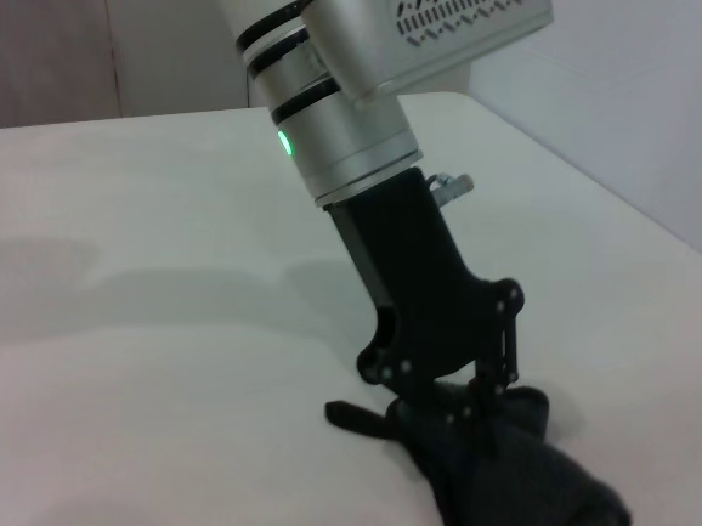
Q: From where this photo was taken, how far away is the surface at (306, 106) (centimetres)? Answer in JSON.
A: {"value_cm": 30}
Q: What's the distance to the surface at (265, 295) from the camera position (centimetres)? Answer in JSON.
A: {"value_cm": 50}
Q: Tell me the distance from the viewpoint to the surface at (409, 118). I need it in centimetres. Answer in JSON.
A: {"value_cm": 78}
